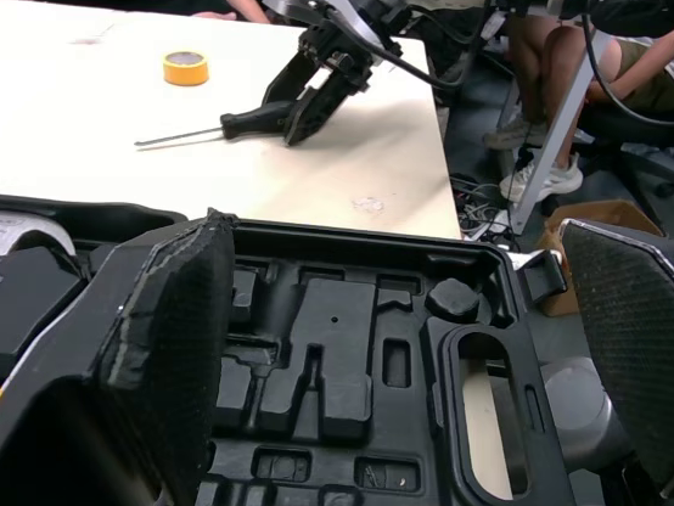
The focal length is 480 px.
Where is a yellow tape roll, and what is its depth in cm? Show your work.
Location: (185, 66)
Opposite edges: (164, 68), (207, 68)
Apparent size = 207 - 164 = 43 px
Physical size ≈ 3.9 cm
Distance from the camera = focal length × physical size / apparent size = 480 × 3.9 / 43 = 43.5 cm
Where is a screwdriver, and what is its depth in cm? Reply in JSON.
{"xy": [268, 118], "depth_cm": 40.1}
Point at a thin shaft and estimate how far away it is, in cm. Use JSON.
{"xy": [150, 142], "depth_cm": 38.6}
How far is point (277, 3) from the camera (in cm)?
34.1
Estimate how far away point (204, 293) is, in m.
0.077
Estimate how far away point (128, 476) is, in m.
0.063
